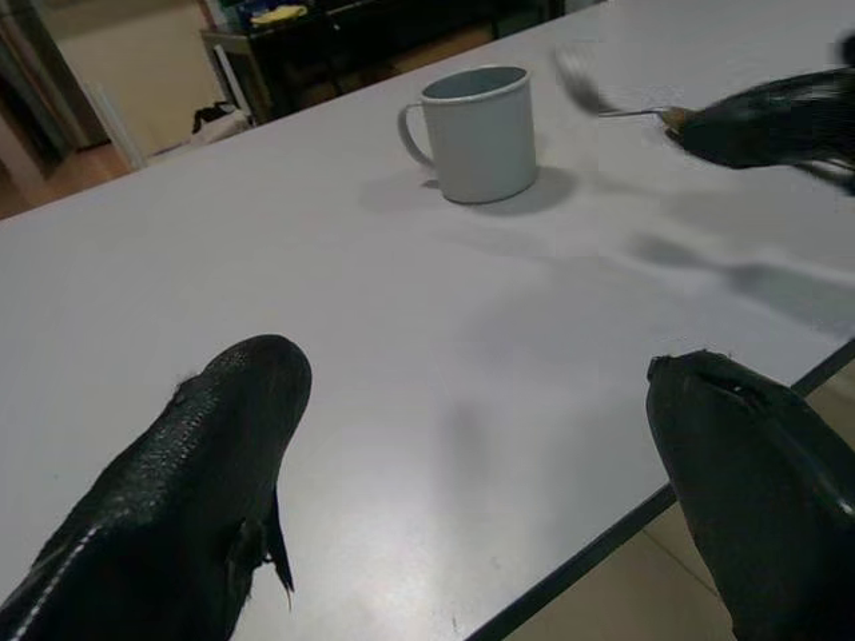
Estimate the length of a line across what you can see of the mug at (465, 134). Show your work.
True span: about 9.8 cm
Endpoints: (461, 72), (471, 203)
Span in pixels = sqrt((471 - 461)^2 + (203 - 72)^2) = 131 px
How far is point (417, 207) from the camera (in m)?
0.423
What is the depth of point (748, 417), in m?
0.071
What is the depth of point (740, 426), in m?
0.072
